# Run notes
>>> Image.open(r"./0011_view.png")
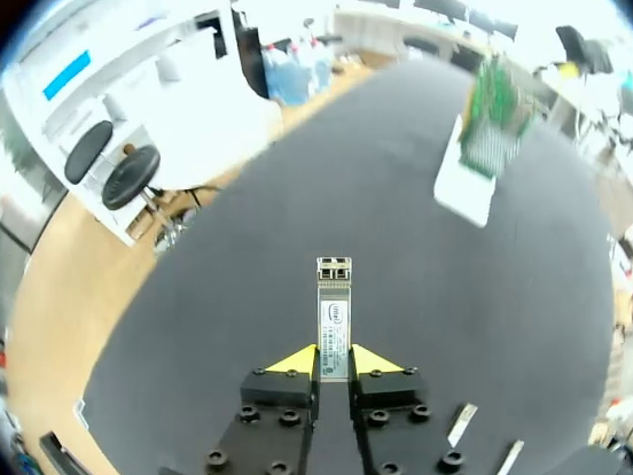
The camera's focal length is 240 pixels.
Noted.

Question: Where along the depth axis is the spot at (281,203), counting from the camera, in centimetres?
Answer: approximately 27.2 centimetres

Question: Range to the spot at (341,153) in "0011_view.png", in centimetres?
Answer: approximately 31.3 centimetres

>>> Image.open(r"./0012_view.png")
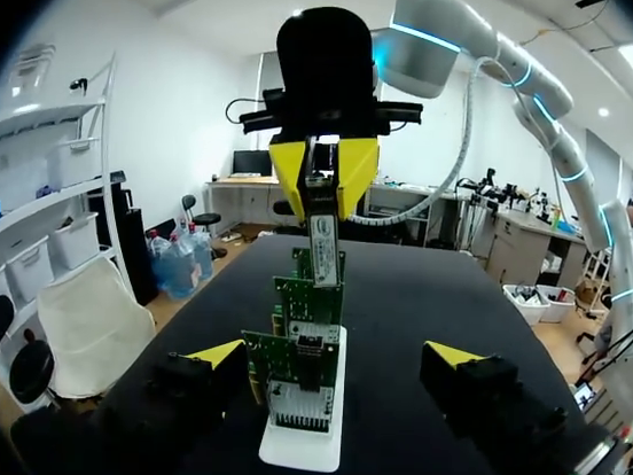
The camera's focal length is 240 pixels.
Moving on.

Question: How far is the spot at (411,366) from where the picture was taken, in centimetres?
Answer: approximately 28.0 centimetres

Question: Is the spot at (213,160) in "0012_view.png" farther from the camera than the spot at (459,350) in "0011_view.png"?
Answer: yes

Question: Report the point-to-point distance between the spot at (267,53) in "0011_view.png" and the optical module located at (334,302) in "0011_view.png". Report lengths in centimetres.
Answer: approximately 215.4 centimetres

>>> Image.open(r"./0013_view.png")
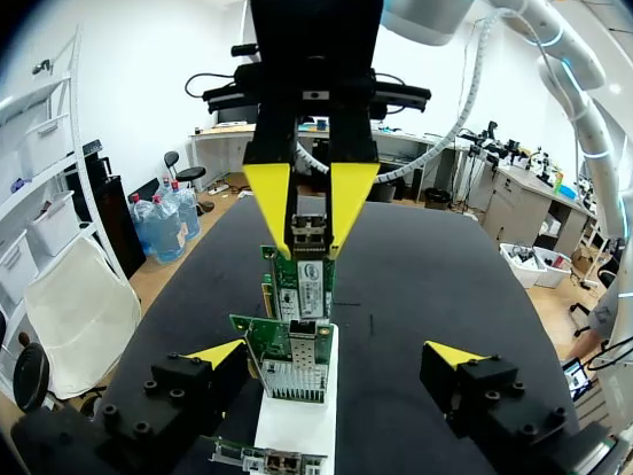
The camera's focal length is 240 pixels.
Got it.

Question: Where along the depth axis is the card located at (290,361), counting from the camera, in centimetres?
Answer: approximately 15.8 centimetres

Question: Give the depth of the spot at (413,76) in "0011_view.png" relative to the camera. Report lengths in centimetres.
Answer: approximately 47.6 centimetres

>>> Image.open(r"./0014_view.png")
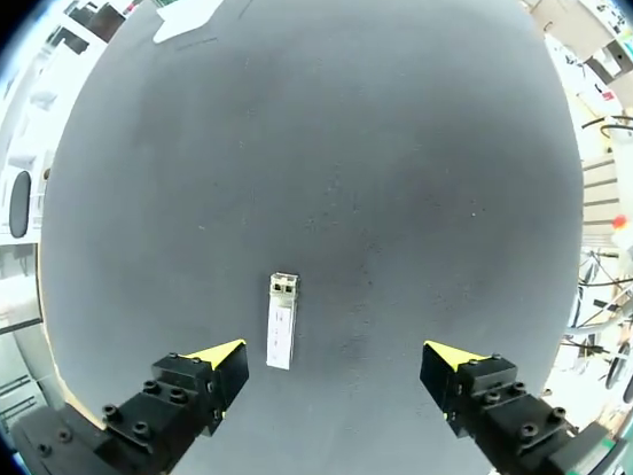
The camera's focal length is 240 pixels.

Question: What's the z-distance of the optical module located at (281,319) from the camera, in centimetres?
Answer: approximately 12.4 centimetres

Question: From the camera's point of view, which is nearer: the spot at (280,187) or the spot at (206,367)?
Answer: the spot at (206,367)

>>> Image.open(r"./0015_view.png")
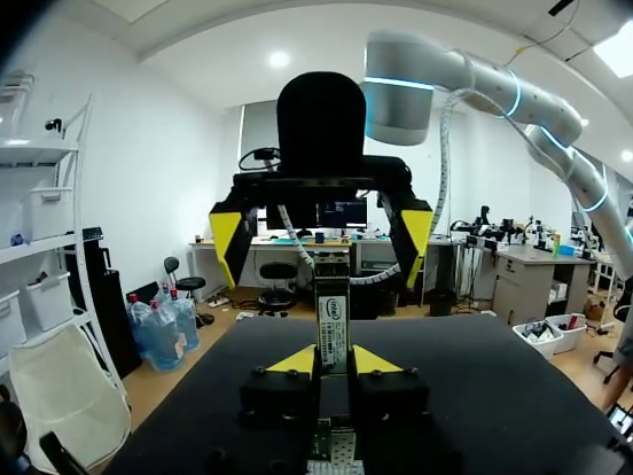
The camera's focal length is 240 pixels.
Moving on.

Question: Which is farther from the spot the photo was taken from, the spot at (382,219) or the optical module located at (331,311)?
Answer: the spot at (382,219)

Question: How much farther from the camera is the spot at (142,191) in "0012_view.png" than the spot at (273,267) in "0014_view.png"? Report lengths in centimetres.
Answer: 163.5 centimetres

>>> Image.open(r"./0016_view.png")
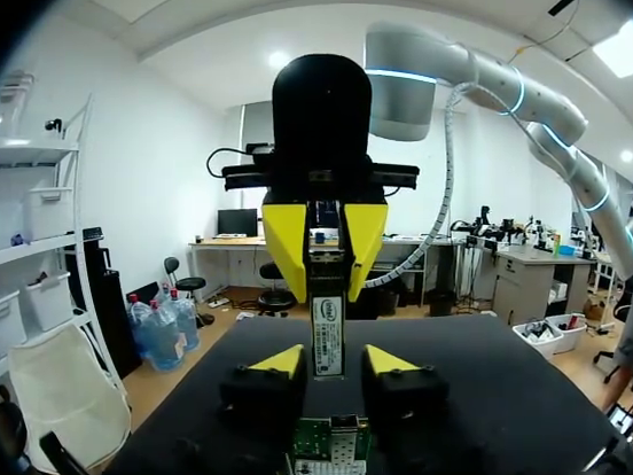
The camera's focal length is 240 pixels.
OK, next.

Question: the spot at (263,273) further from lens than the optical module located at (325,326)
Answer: yes

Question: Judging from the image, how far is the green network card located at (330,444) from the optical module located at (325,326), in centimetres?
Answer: approximately 7.8 centimetres

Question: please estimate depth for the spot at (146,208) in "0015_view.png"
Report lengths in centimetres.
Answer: approximately 186.6 centimetres

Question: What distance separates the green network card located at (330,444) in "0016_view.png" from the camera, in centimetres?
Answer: approximately 10.3 centimetres

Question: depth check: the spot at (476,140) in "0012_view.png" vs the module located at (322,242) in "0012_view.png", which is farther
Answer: the spot at (476,140) in "0012_view.png"

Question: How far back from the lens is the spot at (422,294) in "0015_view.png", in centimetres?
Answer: approximately 244.7 centimetres

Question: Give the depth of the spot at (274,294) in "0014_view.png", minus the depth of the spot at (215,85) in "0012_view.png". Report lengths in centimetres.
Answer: -224.7 centimetres

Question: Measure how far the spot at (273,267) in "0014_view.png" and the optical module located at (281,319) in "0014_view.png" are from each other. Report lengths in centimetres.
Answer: approximately 2.9 centimetres

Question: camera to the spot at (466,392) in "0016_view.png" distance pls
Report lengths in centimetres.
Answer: approximately 25.9 centimetres

